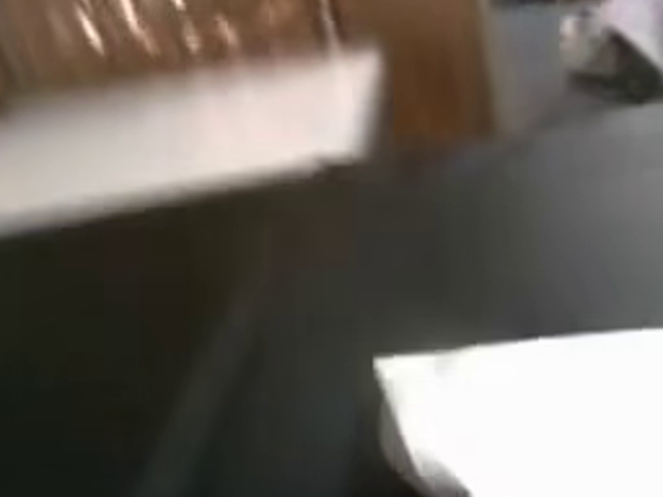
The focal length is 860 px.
What's the camera-distance offset of the point at x=369, y=76 beyond the point at x=221, y=324? Answer: 0.494 metres
What's the camera-distance offset of the point at x=172, y=9 beyond the point at x=516, y=286? Answer: 0.946 metres
What's the camera-distance offset of the point at x=542, y=86 beyond the point at x=369, y=164? Answer: 3.302 metres
Report the point-to-point distance between the point at x=66, y=428 and the point at x=516, y=286. Answer: 0.205 metres
The point at x=369, y=76 and the point at x=542, y=86: distance? Answer: 3.176 metres
